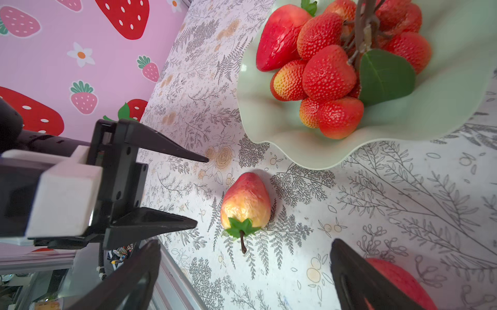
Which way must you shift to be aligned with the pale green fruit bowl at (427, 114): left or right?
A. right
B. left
A. right
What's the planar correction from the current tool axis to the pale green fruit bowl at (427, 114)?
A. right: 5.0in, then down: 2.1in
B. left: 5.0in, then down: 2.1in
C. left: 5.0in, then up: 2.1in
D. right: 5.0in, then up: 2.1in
D. right: 5.0in, then up: 2.1in
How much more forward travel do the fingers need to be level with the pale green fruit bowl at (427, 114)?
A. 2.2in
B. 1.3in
A. 2.2in
